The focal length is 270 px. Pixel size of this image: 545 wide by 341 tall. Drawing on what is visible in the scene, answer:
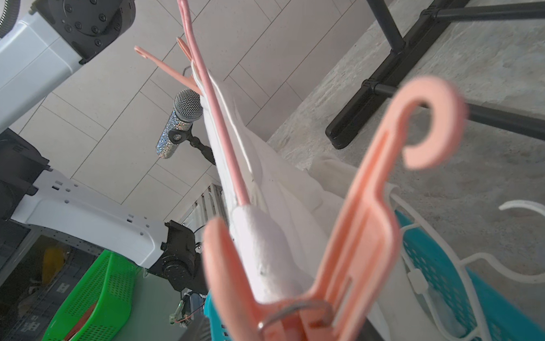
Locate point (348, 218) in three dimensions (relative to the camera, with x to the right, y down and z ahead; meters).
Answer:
(0.020, 0.012, 0.071)

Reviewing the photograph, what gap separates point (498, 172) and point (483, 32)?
25.2 centimetres

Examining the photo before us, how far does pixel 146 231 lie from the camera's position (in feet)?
1.479

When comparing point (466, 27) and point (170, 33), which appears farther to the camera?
point (170, 33)

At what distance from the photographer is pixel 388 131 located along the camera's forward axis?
0.065 meters

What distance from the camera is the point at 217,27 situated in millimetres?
663

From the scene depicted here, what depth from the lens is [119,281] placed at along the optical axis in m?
0.752

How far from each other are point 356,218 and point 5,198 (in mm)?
441

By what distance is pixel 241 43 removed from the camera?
0.692 meters

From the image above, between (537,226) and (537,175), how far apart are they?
0.180 ft

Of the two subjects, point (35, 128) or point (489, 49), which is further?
point (35, 128)

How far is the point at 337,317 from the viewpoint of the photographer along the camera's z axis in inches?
2.75

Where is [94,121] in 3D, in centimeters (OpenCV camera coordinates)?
(-43.5, -11.2, 67.5)

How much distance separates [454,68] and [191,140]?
48.8cm

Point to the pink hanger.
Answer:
(183,9)

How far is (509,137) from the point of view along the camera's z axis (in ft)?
1.058

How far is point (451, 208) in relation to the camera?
32.7cm

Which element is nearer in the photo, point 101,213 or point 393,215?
point 393,215
